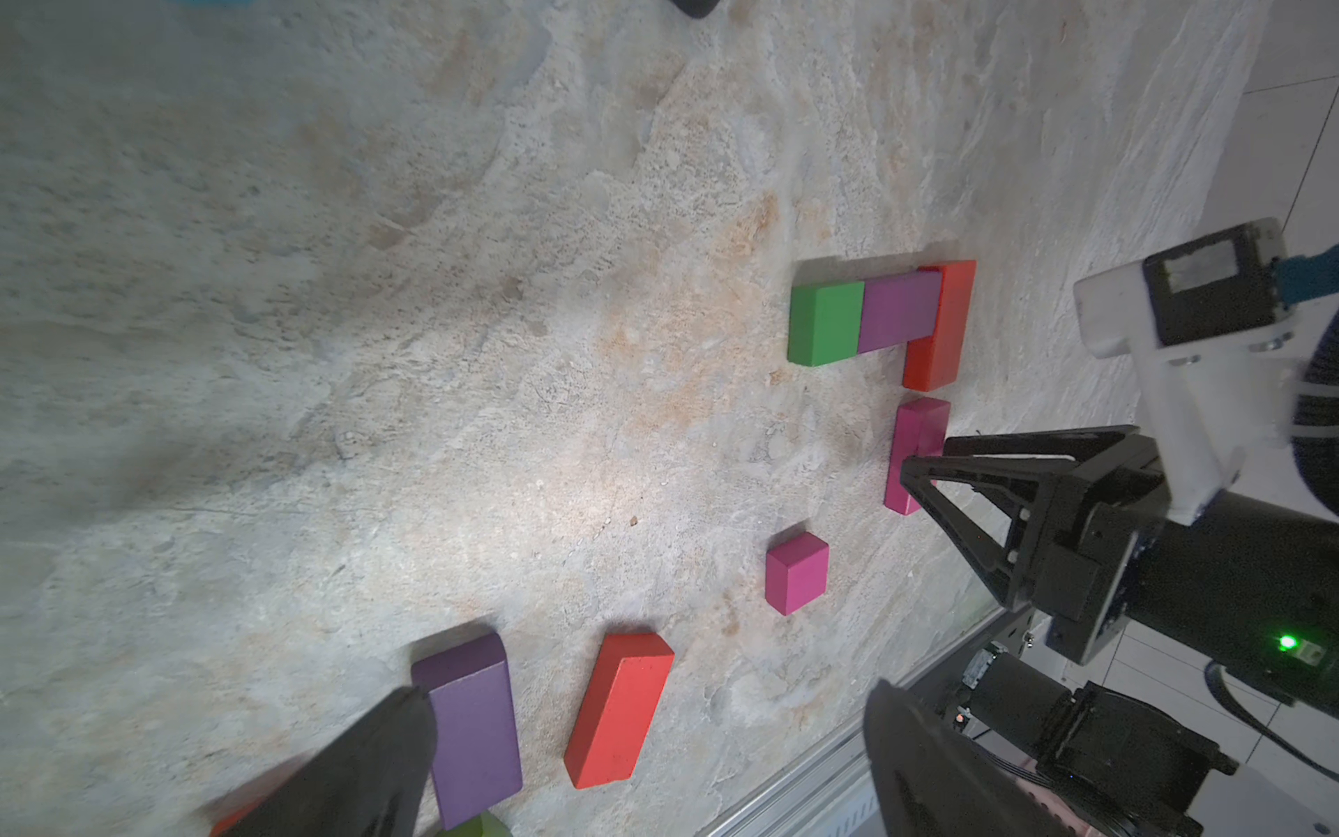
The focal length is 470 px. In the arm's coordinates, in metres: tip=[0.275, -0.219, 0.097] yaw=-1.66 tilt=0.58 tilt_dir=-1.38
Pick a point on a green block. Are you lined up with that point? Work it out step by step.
Green block: pixel (825, 309)
Spot straight below the gripper: (522, 526)
Offset right in the picture: about 0.124 m
Offset up in the picture: about 0.065 m
Picture right, in the arm's axes = (cos(yaw), sin(yaw)) = (cos(-1.66), sin(-1.66)) = (-0.089, -0.996)
Picture up, in the arm's axes = (-sin(yaw), cos(yaw)) = (0.996, -0.089)
Move = offset right * picture right + offset up * picture up = 0.124 * (-0.089, -0.996) + 0.065 * (0.996, -0.089) = (0.054, -0.129) m
New position = tip + move = (0.275, -0.219) + (0.054, -0.129) = (0.329, -0.348) m
Length of the move = sqrt(0.054^2 + (-0.129)^2) = 0.140 m
Lined up (within 0.02 m)? 0.140 >= 0.02, so no
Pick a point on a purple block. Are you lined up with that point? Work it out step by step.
Purple block: pixel (899, 312)
Spot straight below the gripper: (522, 526)
Offset right in the picture: about 0.175 m
Offset up in the picture: about 0.063 m
Picture right, in the arm's axes = (cos(yaw), sin(yaw)) = (cos(-1.66), sin(-1.66)) = (-0.089, -0.996)
Picture up, in the arm's axes = (-sin(yaw), cos(yaw)) = (0.996, -0.089)
Move = offset right * picture right + offset up * picture up = 0.175 * (-0.089, -0.996) + 0.063 * (0.996, -0.089) = (0.047, -0.180) m
New position = tip + move = (0.275, -0.219) + (0.047, -0.180) = (0.322, -0.399) m
Length of the move = sqrt(0.047^2 + (-0.180)^2) = 0.186 m
Lined up (within 0.02 m)? 0.186 >= 0.02, so no
